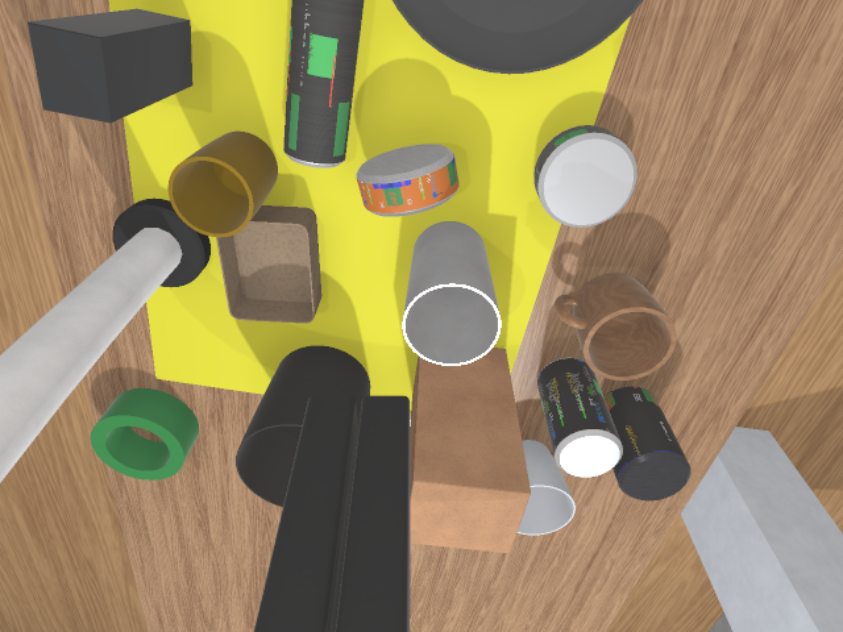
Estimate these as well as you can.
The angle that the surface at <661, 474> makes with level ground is 0 degrees.
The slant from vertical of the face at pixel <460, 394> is 0 degrees.
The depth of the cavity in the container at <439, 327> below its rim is 5 in.
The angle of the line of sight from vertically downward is 33 degrees.
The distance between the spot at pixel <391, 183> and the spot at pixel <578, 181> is 7 in.
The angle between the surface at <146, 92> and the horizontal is 90 degrees.
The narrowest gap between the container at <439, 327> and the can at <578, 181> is 3 in.
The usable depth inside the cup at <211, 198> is 3 in.
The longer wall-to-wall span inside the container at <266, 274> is 4 in.
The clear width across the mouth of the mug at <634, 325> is 3 in.
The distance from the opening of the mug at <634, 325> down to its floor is 3 in.
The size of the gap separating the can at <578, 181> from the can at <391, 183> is 3 in.
